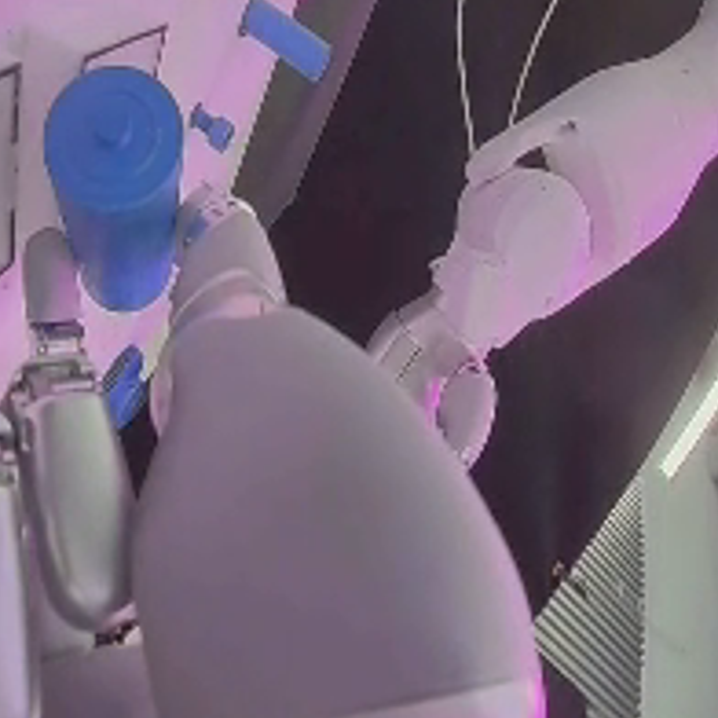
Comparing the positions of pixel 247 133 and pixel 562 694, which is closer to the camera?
pixel 247 133

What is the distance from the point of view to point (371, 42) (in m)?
0.655

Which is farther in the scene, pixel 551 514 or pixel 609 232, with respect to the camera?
pixel 551 514

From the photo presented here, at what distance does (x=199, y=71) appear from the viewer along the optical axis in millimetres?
193

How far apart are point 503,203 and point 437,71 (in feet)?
1.317

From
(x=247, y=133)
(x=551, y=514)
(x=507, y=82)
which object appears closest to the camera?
(x=247, y=133)

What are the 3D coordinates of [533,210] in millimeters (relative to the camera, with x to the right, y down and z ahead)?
(118, -75, 326)

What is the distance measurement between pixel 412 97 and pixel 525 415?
61.5cm

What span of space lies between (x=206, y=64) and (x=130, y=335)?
0.557ft

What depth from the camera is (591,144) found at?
329 mm

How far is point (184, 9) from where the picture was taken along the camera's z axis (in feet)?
0.519

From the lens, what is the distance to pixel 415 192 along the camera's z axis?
746mm

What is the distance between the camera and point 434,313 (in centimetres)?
38.6

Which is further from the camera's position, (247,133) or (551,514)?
(551,514)

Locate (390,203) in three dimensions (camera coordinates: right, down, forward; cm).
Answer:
(5.3, -18.8, 76.0)

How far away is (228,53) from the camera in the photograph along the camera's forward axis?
0.714ft

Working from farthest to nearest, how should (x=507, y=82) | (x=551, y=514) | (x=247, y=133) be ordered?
(x=551, y=514), (x=507, y=82), (x=247, y=133)

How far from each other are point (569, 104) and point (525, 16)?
352 millimetres

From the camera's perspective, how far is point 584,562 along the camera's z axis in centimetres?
133.6

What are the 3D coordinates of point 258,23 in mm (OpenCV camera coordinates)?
(-38, -119, 199)

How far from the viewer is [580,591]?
51.31 inches

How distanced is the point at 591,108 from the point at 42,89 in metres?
0.352

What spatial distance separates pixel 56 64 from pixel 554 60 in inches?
26.94
